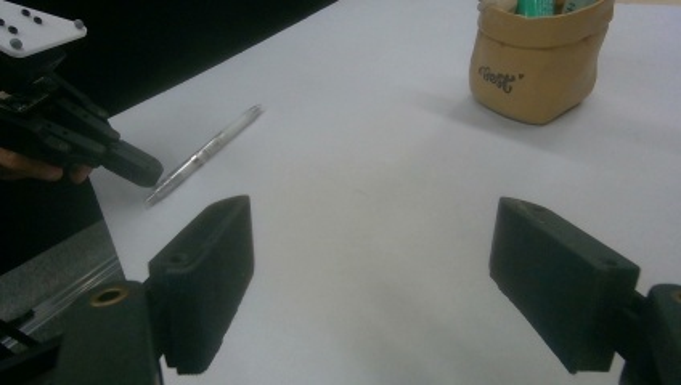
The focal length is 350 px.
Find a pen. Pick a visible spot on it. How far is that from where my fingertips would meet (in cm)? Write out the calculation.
Where the fingertips would meet: at (367, 219), depth: about 11.2 cm
Pen: at (204, 153), depth: about 32.2 cm
Forward = object depth - fingertip depth = 32.2 - 11.2 = 21.0 cm
Right of the fingertips: about -13.3 cm
Down from the fingertips: about -4.6 cm
Straight-line distance = sqrt(forward^2 + right^2 + down^2) = sqrt(21.0^2 + (-13.3)^2 + (-4.6)^2) = 25.3 cm
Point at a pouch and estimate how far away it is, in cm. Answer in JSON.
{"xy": [537, 64], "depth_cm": 22.0}
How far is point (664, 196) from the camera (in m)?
0.189
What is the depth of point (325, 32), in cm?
48.4
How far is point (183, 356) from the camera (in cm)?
6.8
